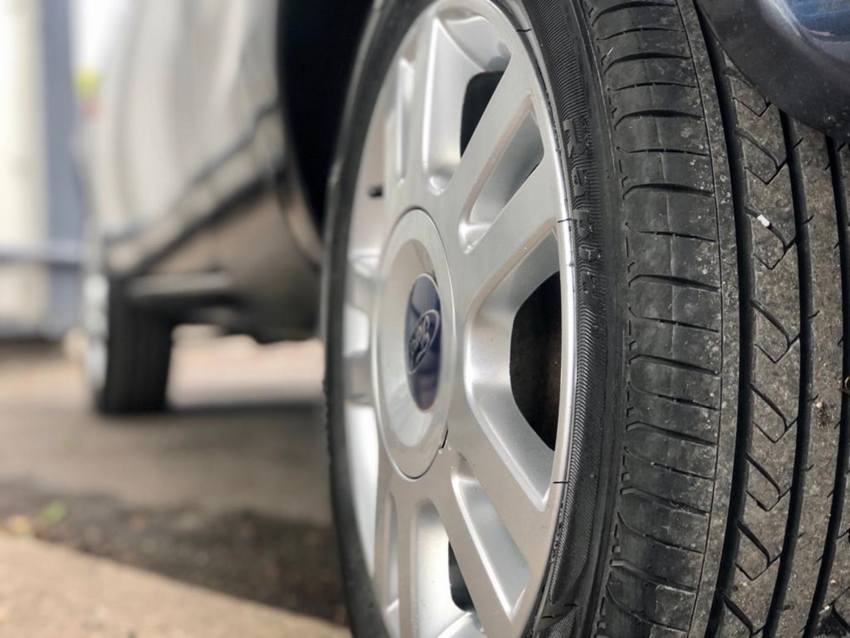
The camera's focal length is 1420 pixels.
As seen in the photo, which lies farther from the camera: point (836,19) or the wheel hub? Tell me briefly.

The wheel hub.

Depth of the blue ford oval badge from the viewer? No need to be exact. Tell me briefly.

Maybe 85 cm.

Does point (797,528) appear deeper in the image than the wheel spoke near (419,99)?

no

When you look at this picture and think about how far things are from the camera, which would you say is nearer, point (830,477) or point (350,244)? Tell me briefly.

Going with point (830,477).

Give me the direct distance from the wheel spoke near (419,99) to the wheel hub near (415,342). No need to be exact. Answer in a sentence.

The distance is about 15 cm.

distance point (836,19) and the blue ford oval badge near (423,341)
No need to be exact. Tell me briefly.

Estimated: 31 cm.

